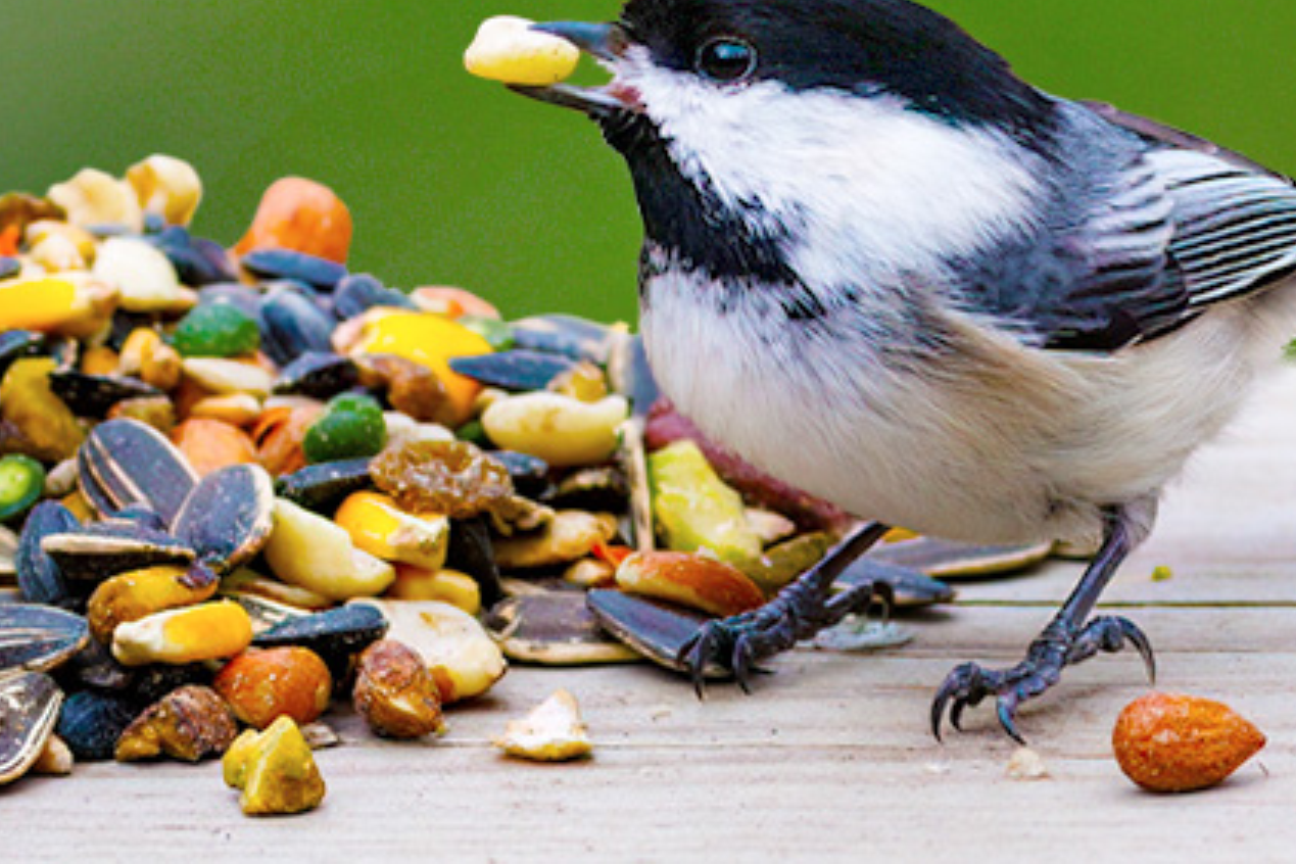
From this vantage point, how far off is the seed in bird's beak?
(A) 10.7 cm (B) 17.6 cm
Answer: B
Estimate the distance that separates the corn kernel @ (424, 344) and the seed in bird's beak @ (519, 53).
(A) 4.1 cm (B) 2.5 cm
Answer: A
